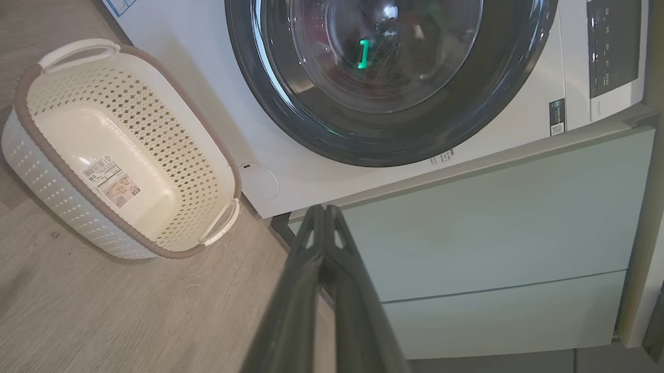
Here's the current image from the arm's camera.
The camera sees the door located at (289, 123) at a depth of 20.2 inches.
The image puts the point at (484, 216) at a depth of 23.8 inches.
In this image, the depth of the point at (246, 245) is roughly 27.6 inches.
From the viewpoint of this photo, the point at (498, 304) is 31.2 inches away.
